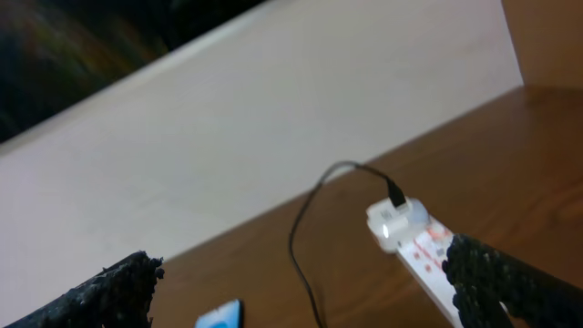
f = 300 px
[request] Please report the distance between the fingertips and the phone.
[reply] Distance is 360 mm.
